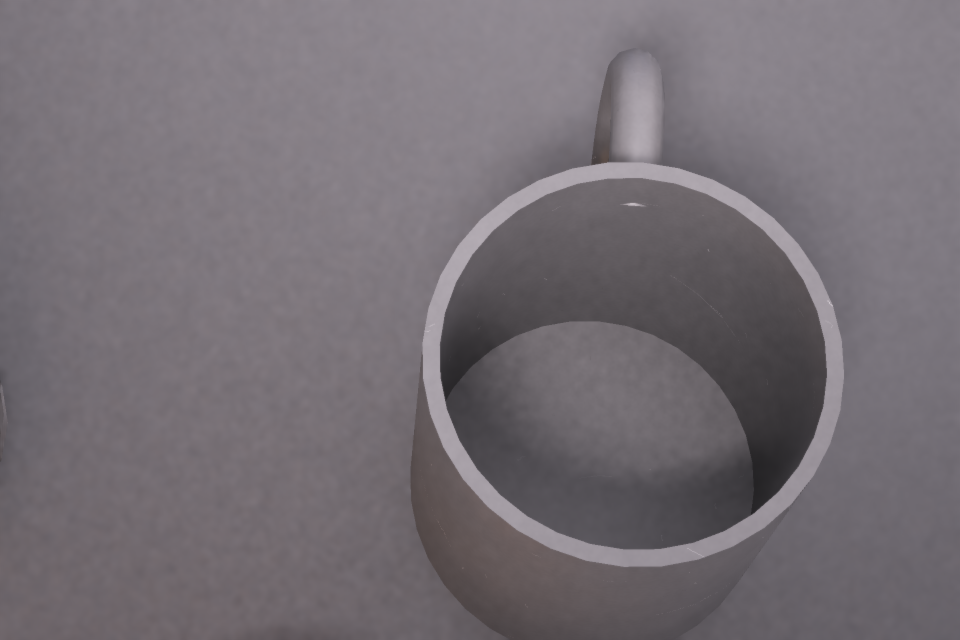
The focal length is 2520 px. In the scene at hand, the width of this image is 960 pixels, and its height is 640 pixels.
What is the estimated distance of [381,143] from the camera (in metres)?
0.543

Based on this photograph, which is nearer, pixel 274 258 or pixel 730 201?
pixel 730 201

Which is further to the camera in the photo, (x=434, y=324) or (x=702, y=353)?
(x=702, y=353)

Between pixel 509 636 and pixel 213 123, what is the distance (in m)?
0.128

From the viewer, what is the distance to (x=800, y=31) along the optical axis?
0.557m

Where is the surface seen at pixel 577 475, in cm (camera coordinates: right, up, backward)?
(2.0, -3.2, -51.9)

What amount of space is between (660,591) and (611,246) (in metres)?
0.072

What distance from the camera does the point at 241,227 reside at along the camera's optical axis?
1.758ft

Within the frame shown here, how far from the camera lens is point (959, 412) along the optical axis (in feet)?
1.743

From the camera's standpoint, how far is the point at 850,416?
530 millimetres

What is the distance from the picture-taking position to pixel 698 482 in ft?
1.704

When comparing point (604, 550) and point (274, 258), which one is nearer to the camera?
point (604, 550)

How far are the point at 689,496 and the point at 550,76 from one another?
0.099 m

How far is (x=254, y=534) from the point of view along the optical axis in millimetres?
515

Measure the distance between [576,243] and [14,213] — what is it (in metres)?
0.129

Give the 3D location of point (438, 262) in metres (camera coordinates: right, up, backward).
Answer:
(-0.009, 0.012, -0.536)

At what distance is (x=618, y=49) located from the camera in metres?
0.553
